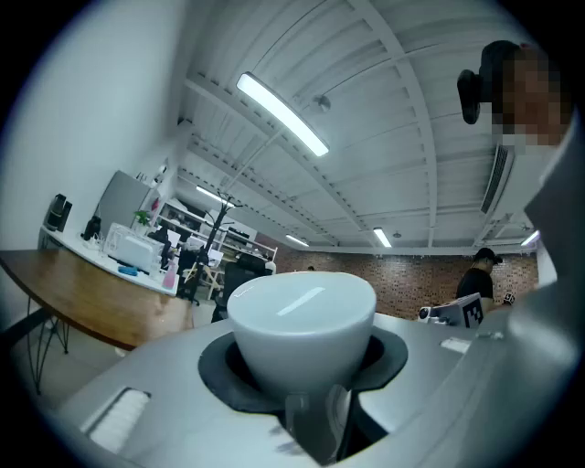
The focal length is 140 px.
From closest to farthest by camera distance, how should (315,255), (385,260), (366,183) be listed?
(366,183) → (385,260) → (315,255)

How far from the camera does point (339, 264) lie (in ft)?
15.87

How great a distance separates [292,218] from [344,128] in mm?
3126

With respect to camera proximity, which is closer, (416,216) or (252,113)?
(252,113)

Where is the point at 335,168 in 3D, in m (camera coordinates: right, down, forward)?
(0.640, -1.059, 2.005)

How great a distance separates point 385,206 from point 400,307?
2764 mm

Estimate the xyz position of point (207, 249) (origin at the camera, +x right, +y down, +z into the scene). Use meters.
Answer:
(-0.838, 0.130, 1.210)

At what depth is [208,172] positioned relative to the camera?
9.589 ft

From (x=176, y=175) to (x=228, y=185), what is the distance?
5.487 ft

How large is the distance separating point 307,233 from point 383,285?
10.127ft

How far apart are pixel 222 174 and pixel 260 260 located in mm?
2570

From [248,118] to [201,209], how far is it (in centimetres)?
378.2

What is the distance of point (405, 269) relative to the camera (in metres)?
3.25

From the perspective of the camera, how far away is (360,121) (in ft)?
3.91

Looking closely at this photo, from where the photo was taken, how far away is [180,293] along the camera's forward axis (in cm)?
203.1

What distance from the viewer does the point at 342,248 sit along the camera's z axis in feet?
16.18

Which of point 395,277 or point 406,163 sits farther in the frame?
point 395,277

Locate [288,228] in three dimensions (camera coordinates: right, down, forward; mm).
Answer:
(-229, -294, 5275)

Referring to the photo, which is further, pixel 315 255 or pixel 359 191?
pixel 315 255

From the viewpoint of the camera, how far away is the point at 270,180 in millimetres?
2772

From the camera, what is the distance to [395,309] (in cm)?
299.0

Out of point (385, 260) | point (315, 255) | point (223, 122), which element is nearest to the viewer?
point (223, 122)

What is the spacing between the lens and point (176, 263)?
36.19 inches
